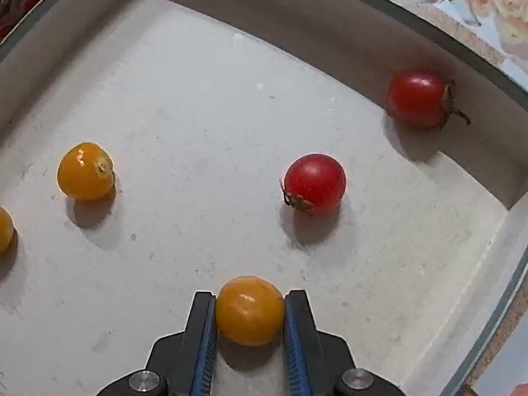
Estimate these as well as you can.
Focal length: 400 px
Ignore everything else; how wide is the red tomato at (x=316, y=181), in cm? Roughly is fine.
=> Approximately 2 cm.
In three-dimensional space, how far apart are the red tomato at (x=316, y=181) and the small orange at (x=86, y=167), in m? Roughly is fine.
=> Approximately 0.08 m.
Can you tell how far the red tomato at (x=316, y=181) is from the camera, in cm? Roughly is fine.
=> Approximately 12 cm.
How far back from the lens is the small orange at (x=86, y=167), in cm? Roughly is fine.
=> Approximately 13 cm.
